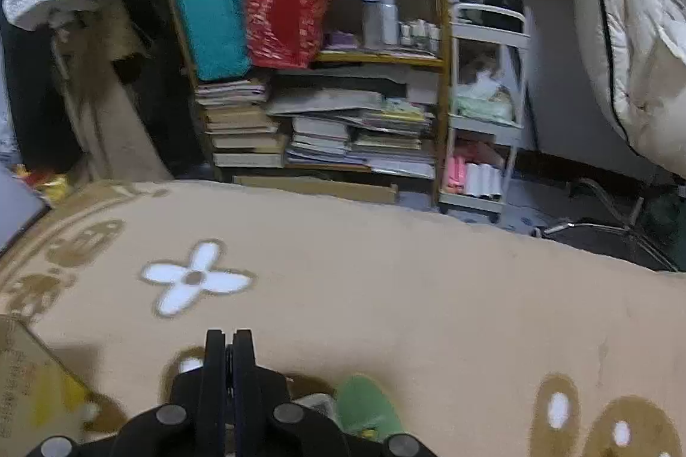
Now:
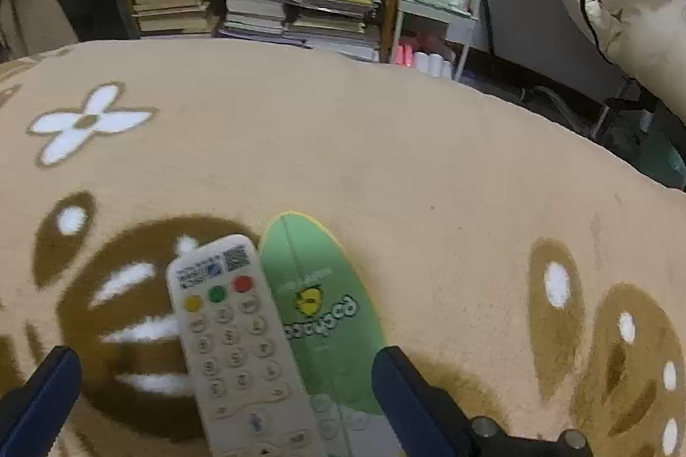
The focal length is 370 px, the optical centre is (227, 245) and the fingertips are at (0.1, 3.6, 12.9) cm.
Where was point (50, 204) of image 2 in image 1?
[171, 353]
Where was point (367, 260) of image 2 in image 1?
[409, 407]
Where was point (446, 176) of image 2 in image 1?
[478, 329]
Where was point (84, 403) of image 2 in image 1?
out of view
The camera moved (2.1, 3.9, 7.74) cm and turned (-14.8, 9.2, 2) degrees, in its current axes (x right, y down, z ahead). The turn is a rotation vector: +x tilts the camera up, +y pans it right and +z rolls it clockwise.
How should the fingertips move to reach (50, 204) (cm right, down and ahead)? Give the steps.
Same point in image 1: (171, 353)
Lens distortion: too large to triangulate
Depth by eye ~ 21.3 cm
Right of the camera ~ -11.1 cm
Down from the camera ~ -2.6 cm
From the fingertips = (right, down, depth) - fingertips = (-11.1, -2.6, 21.3) - (0.1, 3.6, 12.9) = (-11.2, -6.2, 8.4) cm
Is that point where the fingertips would close? no
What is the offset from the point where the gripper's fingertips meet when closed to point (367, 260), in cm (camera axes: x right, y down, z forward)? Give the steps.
Same point in image 1: (409, 407)
Lens distortion: too large to triangulate
Depth by eye ~ 17.9 cm
Right of the camera ~ 7.1 cm
Down from the camera ~ 0.7 cm
From the fingertips = (right, down, depth) - fingertips = (7.1, 0.7, 17.9) - (0.1, 3.6, 12.9) = (7.0, -2.9, 5.0) cm
Is that point where the fingertips would close? no
